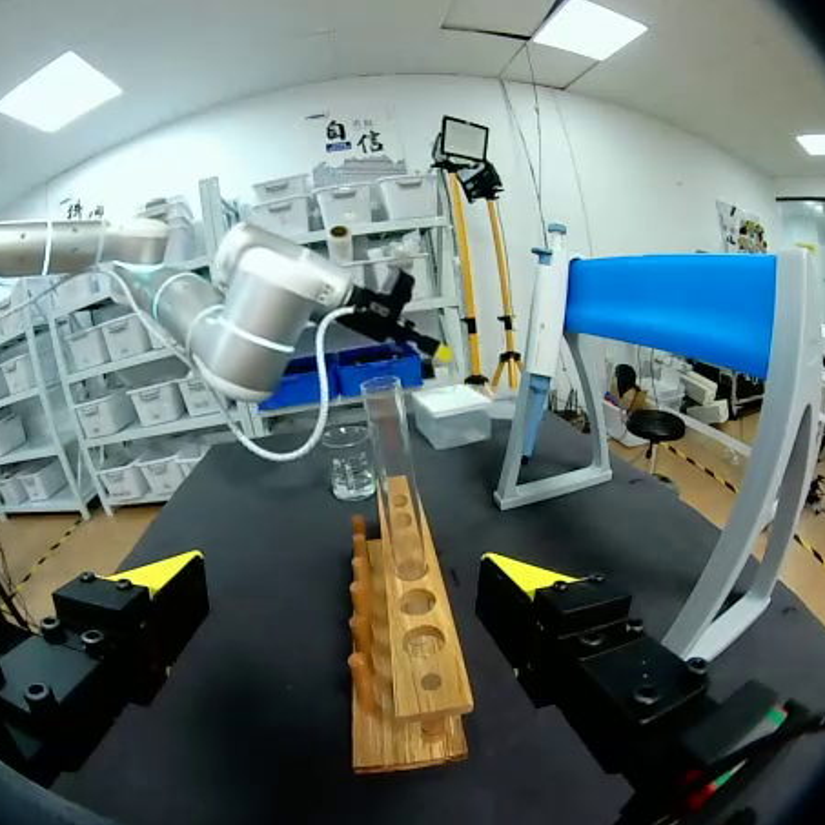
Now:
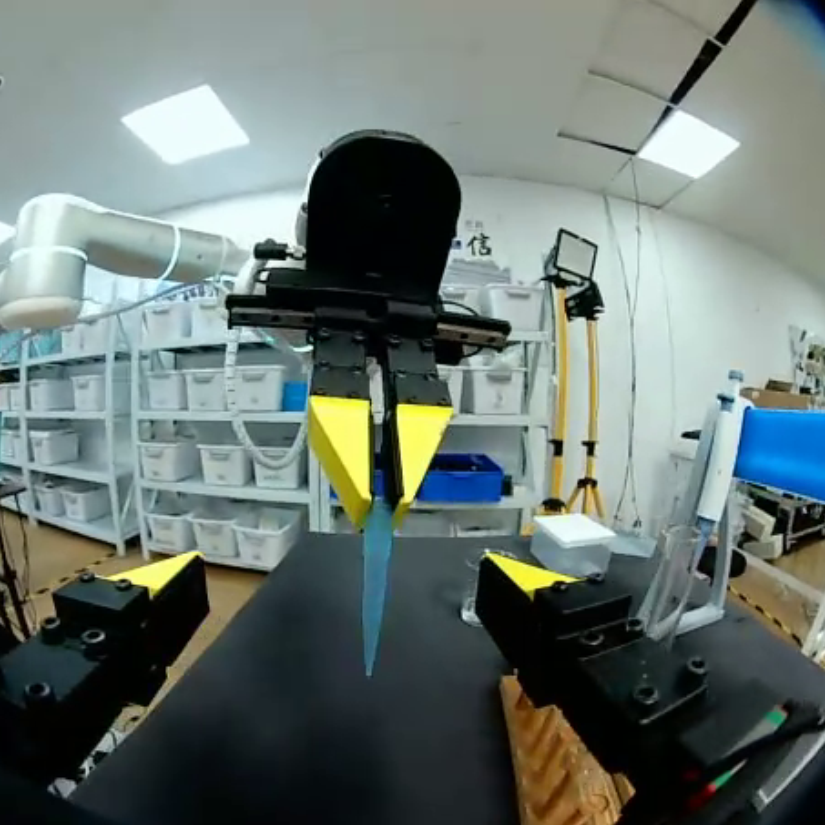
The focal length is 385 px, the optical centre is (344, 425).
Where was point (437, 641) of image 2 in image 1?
[311, 517]
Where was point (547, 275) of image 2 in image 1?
[436, 162]
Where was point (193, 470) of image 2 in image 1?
[131, 417]
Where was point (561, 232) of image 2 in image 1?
[446, 119]
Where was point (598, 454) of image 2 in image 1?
[516, 327]
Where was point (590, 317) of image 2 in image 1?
[491, 197]
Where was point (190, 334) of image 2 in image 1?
[98, 288]
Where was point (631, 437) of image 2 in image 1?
hidden
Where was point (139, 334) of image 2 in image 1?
[51, 302]
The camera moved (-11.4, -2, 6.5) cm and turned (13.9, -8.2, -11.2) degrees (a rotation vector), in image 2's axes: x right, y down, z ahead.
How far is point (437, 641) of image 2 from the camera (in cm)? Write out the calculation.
In image 1: (311, 517)
Lens distortion: too large to triangulate
Estimated depth ≈ 37.3 cm
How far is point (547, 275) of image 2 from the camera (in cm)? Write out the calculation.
In image 1: (436, 162)
Lens distortion: too large to triangulate
Estimated depth ≈ 151.2 cm
